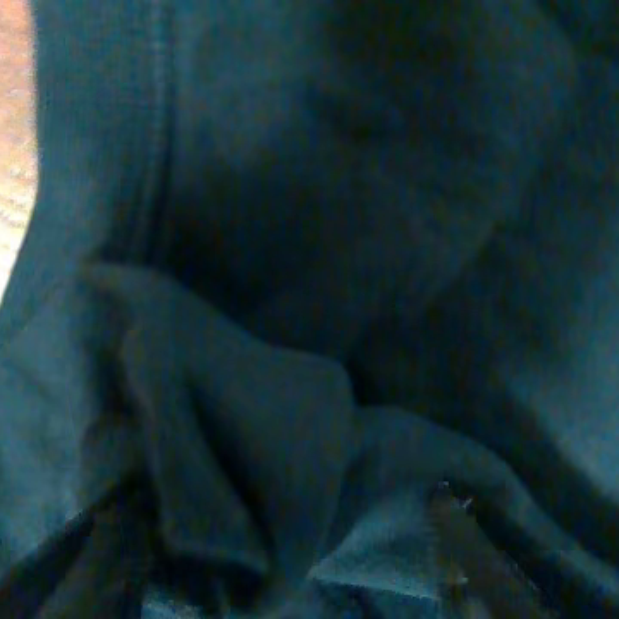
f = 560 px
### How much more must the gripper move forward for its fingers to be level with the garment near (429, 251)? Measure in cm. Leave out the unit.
2.9

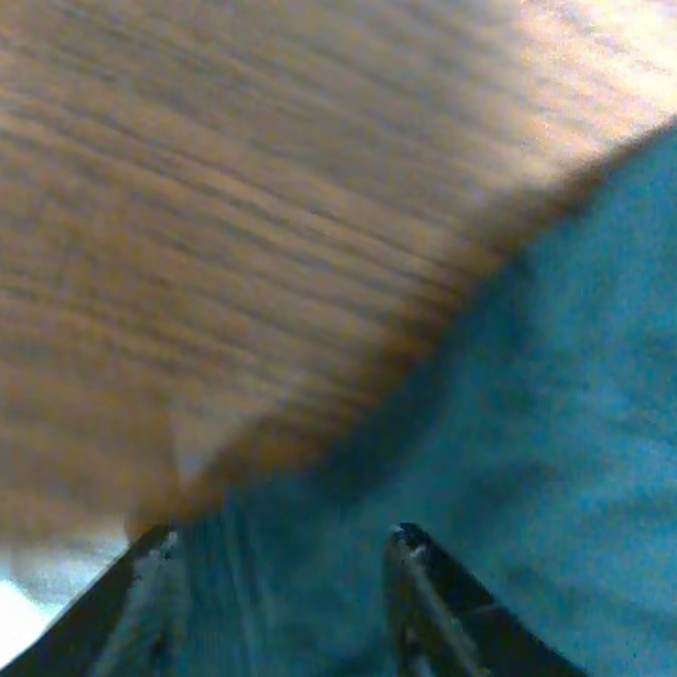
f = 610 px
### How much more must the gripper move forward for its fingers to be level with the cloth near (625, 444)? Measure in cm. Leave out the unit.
3.7

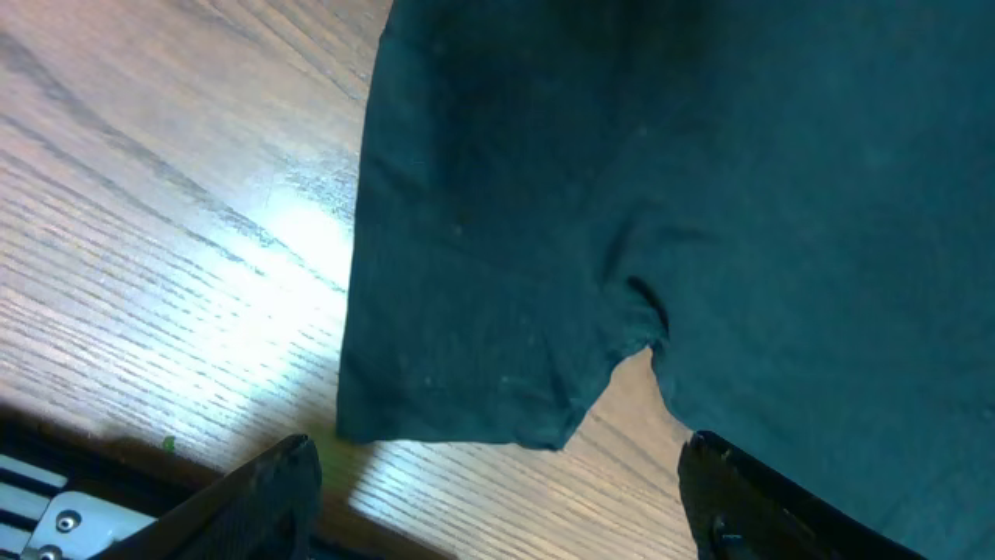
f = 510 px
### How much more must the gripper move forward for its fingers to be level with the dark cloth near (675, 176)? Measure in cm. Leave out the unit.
17.6

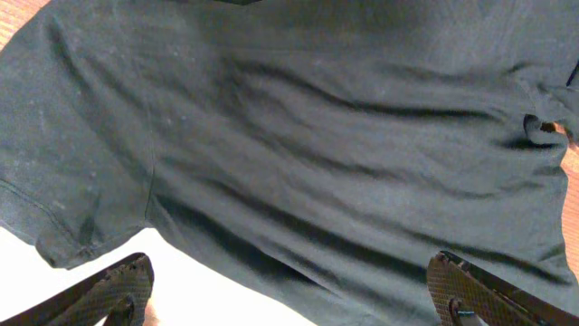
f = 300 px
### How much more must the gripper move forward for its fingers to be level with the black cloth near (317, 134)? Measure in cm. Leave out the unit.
15.3

